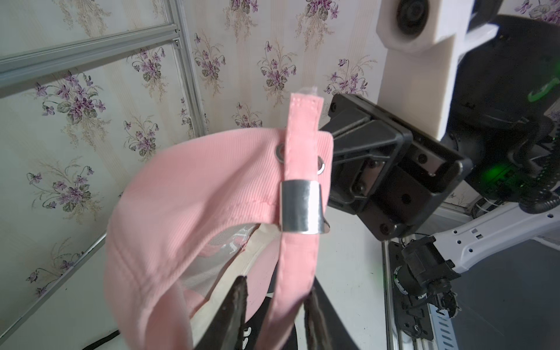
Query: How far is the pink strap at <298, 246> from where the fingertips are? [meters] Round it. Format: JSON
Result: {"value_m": 0.03}
